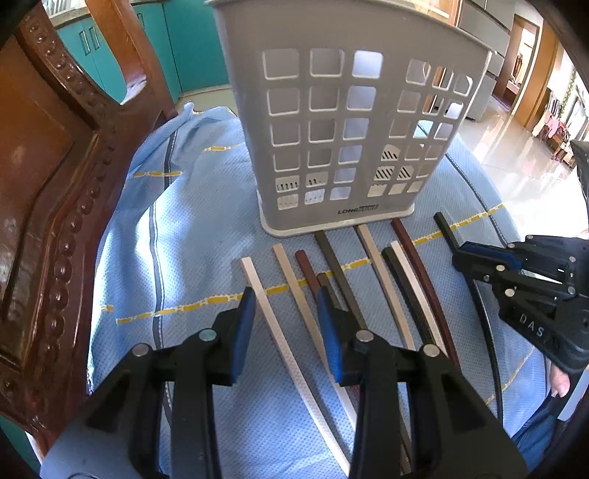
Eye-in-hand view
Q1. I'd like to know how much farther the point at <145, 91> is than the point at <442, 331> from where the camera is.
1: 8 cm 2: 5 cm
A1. 2

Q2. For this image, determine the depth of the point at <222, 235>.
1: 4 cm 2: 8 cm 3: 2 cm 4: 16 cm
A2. 4

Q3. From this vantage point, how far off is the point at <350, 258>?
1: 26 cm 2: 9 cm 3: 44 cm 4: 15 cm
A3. 4

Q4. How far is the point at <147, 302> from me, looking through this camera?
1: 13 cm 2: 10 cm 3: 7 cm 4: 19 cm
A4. 1

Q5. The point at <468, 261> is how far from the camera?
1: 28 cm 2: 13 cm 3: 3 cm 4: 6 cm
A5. 2

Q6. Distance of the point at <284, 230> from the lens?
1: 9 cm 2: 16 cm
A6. 2

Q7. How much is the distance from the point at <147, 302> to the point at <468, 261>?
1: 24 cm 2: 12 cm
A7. 1

